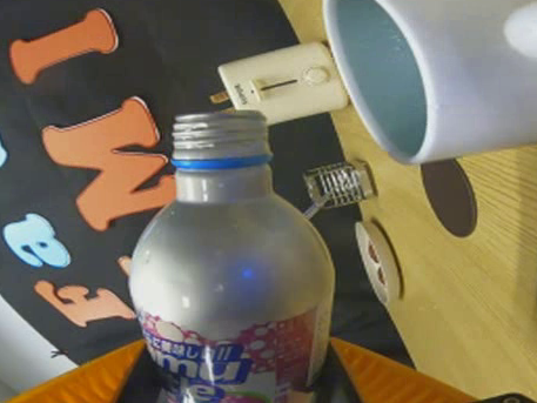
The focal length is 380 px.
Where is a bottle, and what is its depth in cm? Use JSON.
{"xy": [232, 267], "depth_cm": 10.0}
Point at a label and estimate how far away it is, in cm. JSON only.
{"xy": [236, 394], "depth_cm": 10.8}
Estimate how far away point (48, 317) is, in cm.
121.9
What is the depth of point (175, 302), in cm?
10.1
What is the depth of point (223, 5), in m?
0.73
